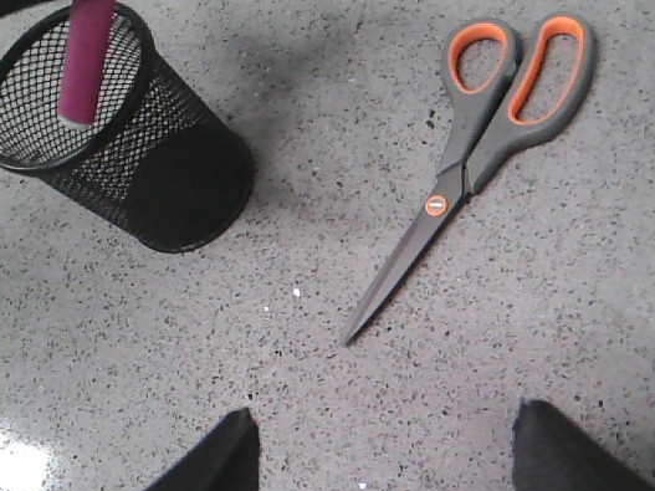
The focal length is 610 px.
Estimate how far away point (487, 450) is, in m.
0.253
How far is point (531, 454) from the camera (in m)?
0.105
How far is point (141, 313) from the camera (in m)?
0.330
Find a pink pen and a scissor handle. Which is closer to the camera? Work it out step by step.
Pink pen: at (93, 30), depth: about 20.8 cm
Scissor handle: at (507, 136), depth: about 29.0 cm
Depths: 20.8 < 29.0
Closer: pink pen
